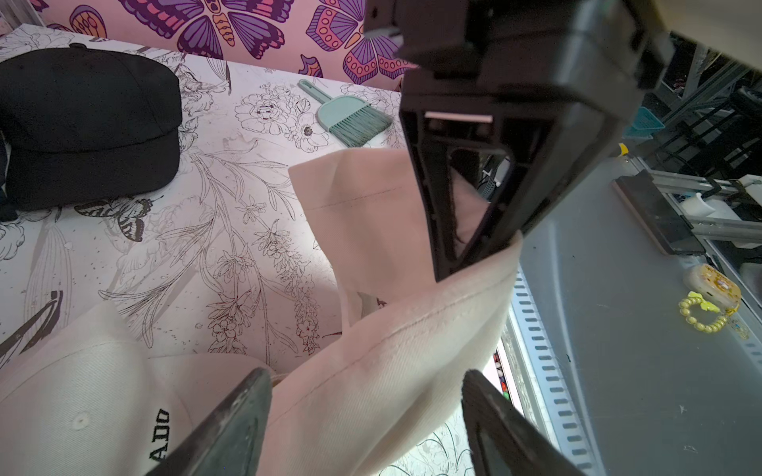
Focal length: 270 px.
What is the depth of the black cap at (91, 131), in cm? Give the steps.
Physical size ≈ 19.7 cm
Edge pixels: (83, 45), (98, 198)
Apparent size = √((98 - 83)² + (198 - 45)²) = 154 px
Depth = focal length × physical size / apparent size = 270 × 19.7 / 154 = 34.5 cm
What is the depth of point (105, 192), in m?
0.325
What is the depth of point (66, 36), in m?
0.475
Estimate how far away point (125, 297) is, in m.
0.281
